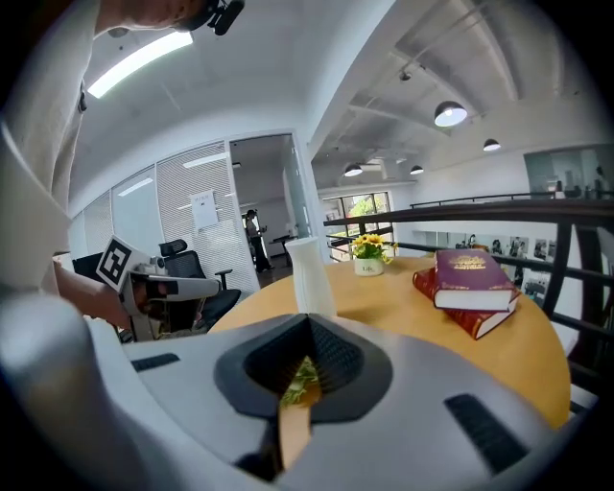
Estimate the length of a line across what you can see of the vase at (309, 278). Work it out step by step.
Actual size ≈ 7.6 cm
Edges: (293, 282), (327, 274)
Size in the image = √((327 - 293)² + (282 - 274)²) = 35 px
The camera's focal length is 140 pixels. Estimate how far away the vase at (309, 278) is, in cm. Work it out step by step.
Distance = focal length · actual size / size in the image = 140 · 7.6 / 35 = 30.4 cm
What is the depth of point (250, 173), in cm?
406.3
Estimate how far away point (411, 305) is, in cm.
32.9
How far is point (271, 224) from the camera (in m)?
4.471
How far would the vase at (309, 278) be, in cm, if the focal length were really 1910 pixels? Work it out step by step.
Distance = focal length · actual size / size in the image = 1910 · 7.6 / 35 = 414.7 cm
